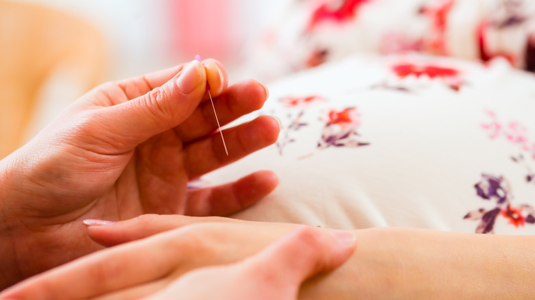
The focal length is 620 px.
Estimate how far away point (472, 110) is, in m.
0.30
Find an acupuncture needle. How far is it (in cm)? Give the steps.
Position in the image: (214, 110)
Edge pixels: (197, 55), (228, 155)
Size in the image = √((228 - 197)² + (155 - 55)²) = 105 px
True size ≈ 4.6 cm
Depth = focal length × true size / size in the image = 620 × 4.6 / 105 = 27.2 cm
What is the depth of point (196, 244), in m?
0.21
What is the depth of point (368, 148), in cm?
27.9
